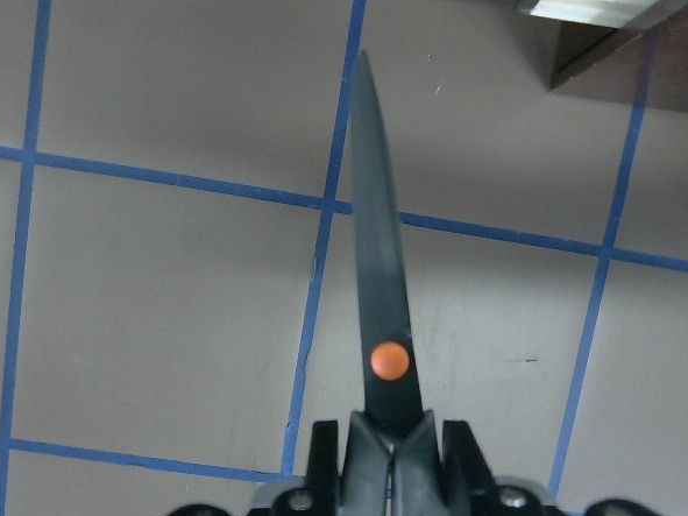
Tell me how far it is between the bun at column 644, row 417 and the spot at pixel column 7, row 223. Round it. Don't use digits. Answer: Not visible.
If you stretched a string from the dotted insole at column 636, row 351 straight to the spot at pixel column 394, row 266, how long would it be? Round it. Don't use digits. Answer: No dotted insole in this image.
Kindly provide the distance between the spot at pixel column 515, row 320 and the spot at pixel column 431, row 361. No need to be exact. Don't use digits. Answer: Eighty millimetres.
